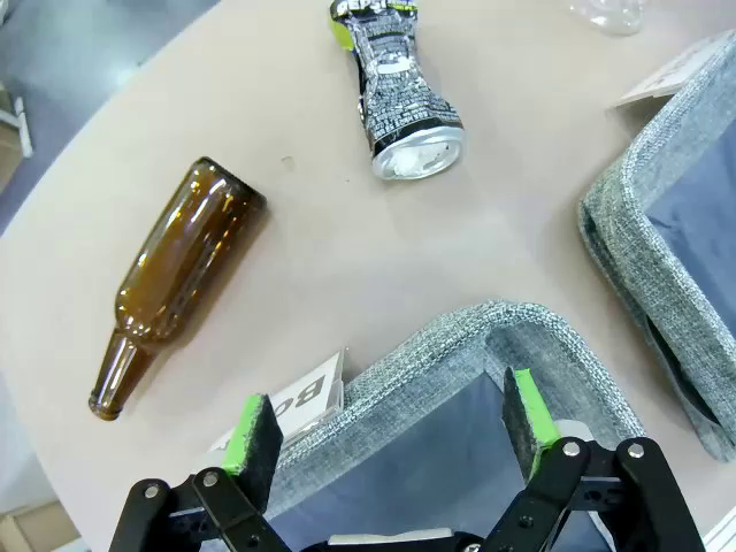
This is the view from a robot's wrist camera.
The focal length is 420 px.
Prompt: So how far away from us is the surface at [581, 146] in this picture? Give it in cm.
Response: 24.1cm

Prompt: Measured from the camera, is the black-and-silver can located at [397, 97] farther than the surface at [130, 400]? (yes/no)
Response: no

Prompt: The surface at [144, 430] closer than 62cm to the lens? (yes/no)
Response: yes

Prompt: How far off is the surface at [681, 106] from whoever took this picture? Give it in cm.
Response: 15.7cm

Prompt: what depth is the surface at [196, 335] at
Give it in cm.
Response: 26.8cm

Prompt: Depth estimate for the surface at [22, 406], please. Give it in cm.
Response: 29.3cm

